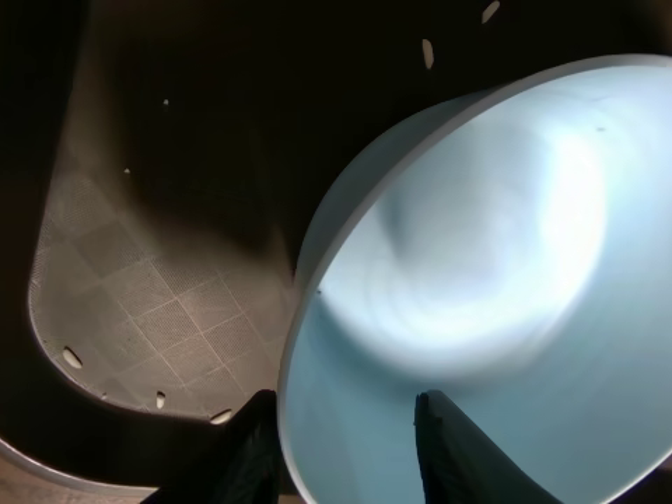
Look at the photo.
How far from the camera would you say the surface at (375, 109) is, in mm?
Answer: Depth: 110 millimeters.
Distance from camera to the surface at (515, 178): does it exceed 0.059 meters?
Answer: yes
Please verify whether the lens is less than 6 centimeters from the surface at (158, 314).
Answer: no
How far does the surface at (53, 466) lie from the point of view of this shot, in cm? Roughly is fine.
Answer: About 11 centimeters.
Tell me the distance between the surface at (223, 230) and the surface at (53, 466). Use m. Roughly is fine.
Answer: About 0.07 meters, straight-line.
